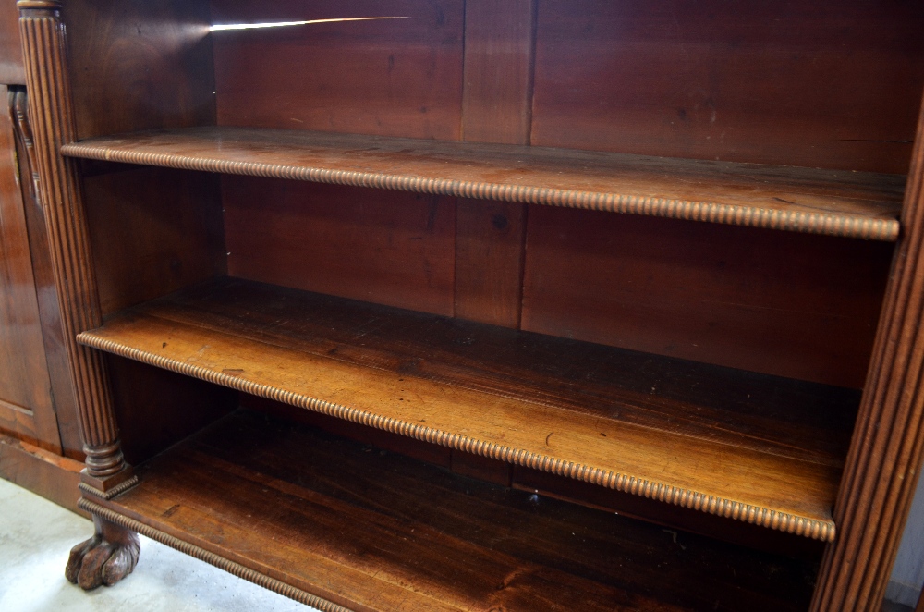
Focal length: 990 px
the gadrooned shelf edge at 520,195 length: 96 centimeters
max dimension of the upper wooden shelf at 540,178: 103 centimeters
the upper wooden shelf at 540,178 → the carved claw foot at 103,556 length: 97 centimeters
